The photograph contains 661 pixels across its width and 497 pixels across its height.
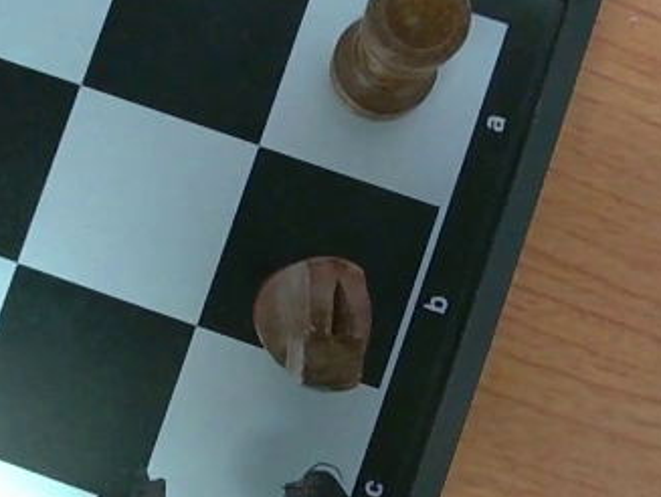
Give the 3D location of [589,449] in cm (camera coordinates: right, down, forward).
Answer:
(4.7, 3.7, 15.4)

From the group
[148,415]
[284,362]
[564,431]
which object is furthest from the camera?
[564,431]

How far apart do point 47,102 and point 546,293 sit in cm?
9.7

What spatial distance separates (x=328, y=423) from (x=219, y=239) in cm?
3.5

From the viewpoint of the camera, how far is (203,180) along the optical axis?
130mm

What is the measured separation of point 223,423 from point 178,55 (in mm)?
62

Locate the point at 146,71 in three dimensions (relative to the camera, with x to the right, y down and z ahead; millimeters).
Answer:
(-31, -30, 130)

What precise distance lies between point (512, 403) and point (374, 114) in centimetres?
6.1

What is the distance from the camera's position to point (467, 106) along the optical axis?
0.136 m

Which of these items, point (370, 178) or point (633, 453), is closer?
point (370, 178)

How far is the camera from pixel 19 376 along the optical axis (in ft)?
0.412

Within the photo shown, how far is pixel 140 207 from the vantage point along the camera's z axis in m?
0.129

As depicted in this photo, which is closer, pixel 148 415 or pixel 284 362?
pixel 284 362

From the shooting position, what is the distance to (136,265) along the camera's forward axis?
0.422 ft

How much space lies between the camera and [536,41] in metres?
0.138

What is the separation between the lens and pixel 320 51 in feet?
0.438

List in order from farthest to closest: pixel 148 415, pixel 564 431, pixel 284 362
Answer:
pixel 564 431 > pixel 148 415 > pixel 284 362

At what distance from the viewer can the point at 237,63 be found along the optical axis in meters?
0.132

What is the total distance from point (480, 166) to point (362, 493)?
0.057 meters

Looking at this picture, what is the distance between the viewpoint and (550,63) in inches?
5.42

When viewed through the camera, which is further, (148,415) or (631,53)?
(631,53)

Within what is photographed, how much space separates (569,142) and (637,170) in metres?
0.014

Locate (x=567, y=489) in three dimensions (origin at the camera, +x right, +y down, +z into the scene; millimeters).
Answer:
(43, 44, 153)
